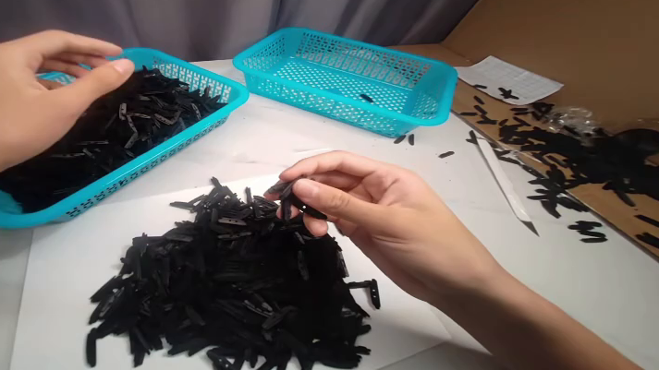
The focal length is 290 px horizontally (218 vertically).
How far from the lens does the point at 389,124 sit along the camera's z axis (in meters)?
0.395

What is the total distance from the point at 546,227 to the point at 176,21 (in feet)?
1.925

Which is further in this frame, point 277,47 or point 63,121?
point 277,47

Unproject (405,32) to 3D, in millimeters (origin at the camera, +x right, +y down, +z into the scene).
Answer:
(151, -398, 566)

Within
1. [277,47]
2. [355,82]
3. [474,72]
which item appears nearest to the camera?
[277,47]

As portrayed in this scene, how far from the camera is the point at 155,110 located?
0.836 feet

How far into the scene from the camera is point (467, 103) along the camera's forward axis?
1.620ft

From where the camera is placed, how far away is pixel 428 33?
1.972 ft

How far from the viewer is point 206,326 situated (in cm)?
20.7

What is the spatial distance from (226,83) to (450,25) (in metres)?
0.534

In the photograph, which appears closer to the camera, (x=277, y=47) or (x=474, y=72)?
(x=277, y=47)

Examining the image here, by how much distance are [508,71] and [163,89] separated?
0.574 m

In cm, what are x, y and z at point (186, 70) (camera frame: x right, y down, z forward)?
(-17.8, -19.2, 31.1)

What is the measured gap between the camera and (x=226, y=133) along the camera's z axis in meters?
0.334

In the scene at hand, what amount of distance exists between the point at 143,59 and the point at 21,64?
260mm

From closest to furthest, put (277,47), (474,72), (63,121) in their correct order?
(63,121)
(277,47)
(474,72)

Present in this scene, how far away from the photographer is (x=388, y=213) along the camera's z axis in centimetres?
17.4

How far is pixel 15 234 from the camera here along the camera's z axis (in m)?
0.202

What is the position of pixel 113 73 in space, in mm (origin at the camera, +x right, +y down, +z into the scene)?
(-132, -91, 140)

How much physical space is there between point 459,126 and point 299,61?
28.1cm

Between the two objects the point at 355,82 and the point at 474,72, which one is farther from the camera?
the point at 474,72

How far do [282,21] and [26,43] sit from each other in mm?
389

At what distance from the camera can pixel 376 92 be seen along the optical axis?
0.465 m
